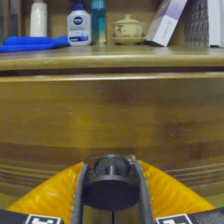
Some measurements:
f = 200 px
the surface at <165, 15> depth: 0.330 m
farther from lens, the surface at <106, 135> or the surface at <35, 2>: the surface at <35, 2>
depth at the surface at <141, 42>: 0.447 m
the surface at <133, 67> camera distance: 0.176 m
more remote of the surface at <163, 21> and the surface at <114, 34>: the surface at <114, 34>
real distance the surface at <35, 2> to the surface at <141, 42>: 0.311 m
